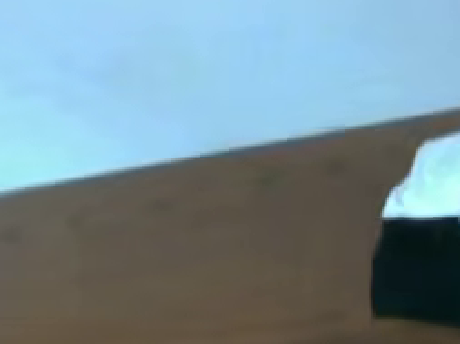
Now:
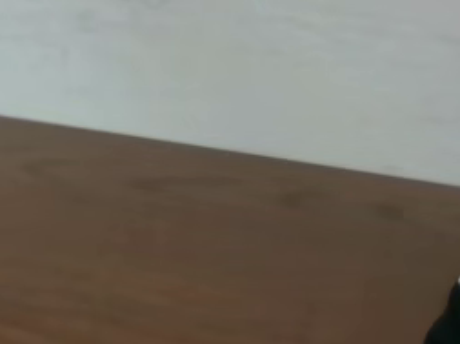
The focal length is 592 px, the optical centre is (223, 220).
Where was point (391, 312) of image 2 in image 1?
[348, 246]
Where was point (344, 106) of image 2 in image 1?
[278, 95]
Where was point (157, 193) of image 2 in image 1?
[167, 212]
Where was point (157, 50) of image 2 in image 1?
[127, 103]
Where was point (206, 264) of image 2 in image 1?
[219, 256]
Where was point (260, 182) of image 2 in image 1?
[236, 175]
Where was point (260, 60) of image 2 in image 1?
[205, 85]
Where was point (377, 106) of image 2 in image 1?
[301, 87]
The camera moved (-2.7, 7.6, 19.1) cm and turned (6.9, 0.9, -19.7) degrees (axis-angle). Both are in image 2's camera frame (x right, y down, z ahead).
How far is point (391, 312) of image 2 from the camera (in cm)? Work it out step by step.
In image 1: (348, 246)
Lens distortion: small
Without the rotation = (348, 246) rotated by (-6.9, -0.9, 19.7) degrees = (312, 356)
Parallax in x = 312 - 391 = -79 px
Pixels from centre = 312 - 223 = 89 px
Depth = (focal length * move right - pixels from centre * move ahead) / parallax = (592 * (-2.7) - 89 * 19.1) / (-79) = (-1598.4 - 1699.9) / (-79) = -3298.3 / (-79) = 41.8 cm
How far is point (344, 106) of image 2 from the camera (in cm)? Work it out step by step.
In image 1: (278, 95)
Lens distortion: small
Without the rotation = (278, 95) rotated by (-6.9, -0.9, 19.7) degrees = (294, 190)
Parallax in y = 190 - 106 = 84 px
Pixels from centre = 190 - 220 = -30 px
Depth = (focal length * move down - pixels from centre * move ahead) / parallax = (592 * 7.6 - (-30) * 19.1) / 84 = (4499.2 - (-573)) / 84 = 5072.2 / 84 = 60.4 cm
